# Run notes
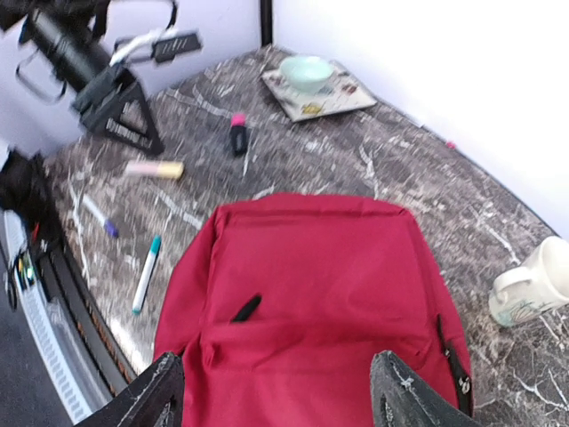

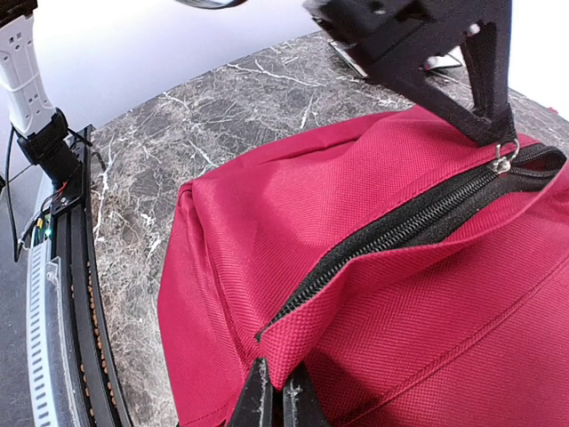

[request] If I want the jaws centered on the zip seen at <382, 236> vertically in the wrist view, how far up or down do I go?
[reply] Up: 0.038 m
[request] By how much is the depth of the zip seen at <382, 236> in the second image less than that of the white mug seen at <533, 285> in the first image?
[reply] 0.179 m
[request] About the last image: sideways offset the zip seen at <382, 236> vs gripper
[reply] Right: 0.035 m
